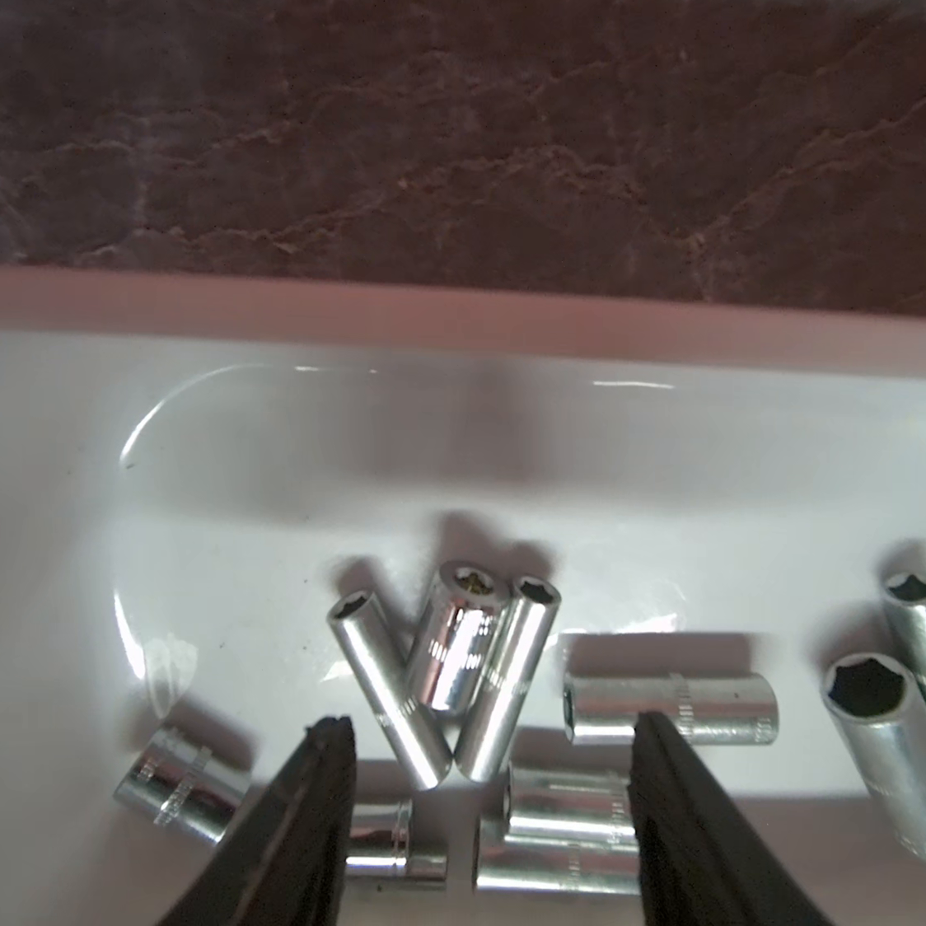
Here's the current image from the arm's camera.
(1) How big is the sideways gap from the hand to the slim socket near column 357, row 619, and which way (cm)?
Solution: left: 3.0
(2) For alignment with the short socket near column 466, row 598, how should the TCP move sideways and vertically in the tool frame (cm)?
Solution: left: 0.5 / up: 0.2
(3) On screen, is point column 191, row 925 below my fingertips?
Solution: yes
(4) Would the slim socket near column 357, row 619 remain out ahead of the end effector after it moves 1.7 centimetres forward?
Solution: yes
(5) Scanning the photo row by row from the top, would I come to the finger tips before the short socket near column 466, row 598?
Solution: no
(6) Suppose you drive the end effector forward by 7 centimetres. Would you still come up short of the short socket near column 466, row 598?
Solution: no
